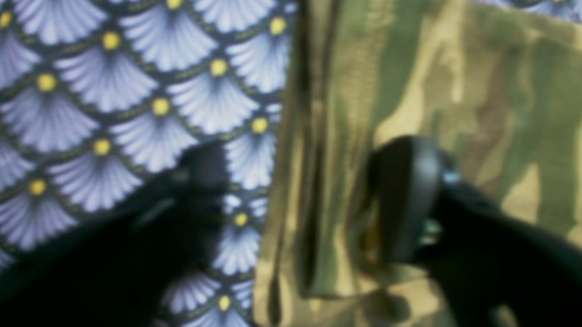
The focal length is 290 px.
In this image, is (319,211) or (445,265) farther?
(319,211)

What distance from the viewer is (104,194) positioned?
0.11 m

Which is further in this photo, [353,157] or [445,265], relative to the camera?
[353,157]

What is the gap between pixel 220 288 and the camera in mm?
120

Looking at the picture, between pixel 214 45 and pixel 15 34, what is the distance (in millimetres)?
66

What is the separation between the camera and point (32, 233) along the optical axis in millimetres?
112

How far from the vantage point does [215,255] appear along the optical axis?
4.68 inches

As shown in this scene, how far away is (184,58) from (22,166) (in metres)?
0.07

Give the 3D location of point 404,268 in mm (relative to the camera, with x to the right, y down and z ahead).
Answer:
(49, 45, 121)

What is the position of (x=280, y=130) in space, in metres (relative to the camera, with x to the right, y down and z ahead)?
(-0.004, -0.013, 0.116)

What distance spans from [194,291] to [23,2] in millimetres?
119

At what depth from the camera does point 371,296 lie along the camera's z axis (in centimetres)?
12.2

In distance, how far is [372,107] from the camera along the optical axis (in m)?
0.10

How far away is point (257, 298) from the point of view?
120 millimetres

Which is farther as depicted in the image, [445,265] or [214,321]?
[214,321]

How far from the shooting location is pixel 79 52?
107 millimetres

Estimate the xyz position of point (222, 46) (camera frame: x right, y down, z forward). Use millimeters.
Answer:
(-25, -43, 111)

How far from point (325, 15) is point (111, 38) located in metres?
0.08

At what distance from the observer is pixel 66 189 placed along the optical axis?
0.11 m

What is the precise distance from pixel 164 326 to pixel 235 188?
0.07 meters

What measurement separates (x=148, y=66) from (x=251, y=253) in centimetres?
8.1
